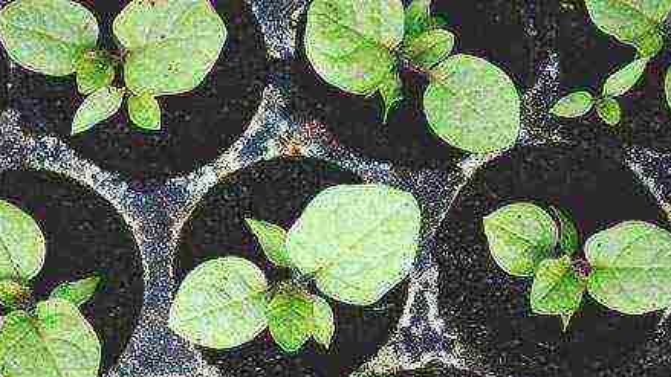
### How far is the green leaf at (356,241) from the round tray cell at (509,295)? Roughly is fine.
around 0.04 m

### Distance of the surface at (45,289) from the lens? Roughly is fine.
around 0.36 m

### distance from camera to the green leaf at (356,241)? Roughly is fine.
around 0.35 m

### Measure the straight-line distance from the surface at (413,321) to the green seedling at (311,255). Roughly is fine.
around 0.03 m

